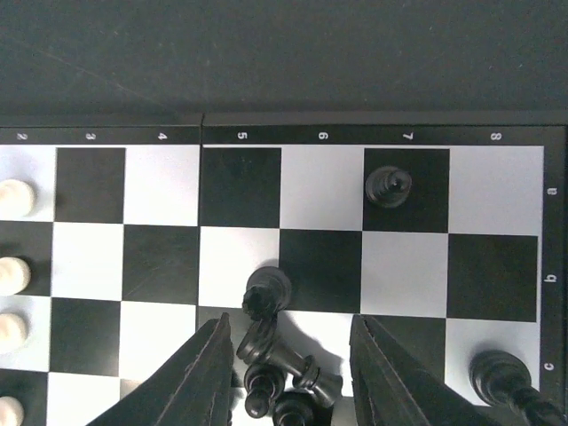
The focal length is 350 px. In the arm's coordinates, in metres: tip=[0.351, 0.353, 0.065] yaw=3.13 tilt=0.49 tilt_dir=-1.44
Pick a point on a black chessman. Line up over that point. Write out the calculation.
Black chessman: pixel (263, 345)
Where the gripper would land: (297, 303)
Error right in the image ≈ -0.011 m
Error up in the image ≈ -0.011 m
Image right, in the arm's axes = (cos(yaw), sin(yaw)) = (cos(3.13), sin(3.13)) = (-1.000, 0.012)
Image up, in the arm's axes = (-sin(yaw), cos(yaw)) = (-0.012, -1.000)
Move = error right × image right + error up × image up = -0.011 × (-1.000, 0.012) + (-0.011) × (-0.012, -1.000) = (0.011, 0.011) m
Target = tip + move = (0.351, 0.353) + (0.011, 0.011) = (0.362, 0.364) m
Distance to move = √(0.011² + 0.011²) = 0.016 m
Already lined up (within 0.02 m)? 0.016 < 0.02, so yes
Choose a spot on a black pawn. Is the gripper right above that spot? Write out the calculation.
Black pawn: pixel (264, 381)
Where the gripper would land: (297, 303)
Error right in the image ≈ -0.012 m
Error up in the image ≈ -0.026 m
Image right, in the arm's axes = (cos(yaw), sin(yaw)) = (cos(3.13), sin(3.13)) = (-1.000, 0.012)
Image up, in the arm's axes = (-sin(yaw), cos(yaw)) = (-0.012, -1.000)
Move = error right × image right + error up × image up = -0.012 × (-1.000, 0.012) + (-0.026) × (-0.012, -1.000) = (0.012, 0.026) m
Target = tip + move = (0.351, 0.353) + (0.012, 0.026) = (0.363, 0.379) m
Distance to move = √(0.012² + 0.026²) = 0.029 m
Lined up (within 0.02 m)? 0.029 ≥ 0.02, so no
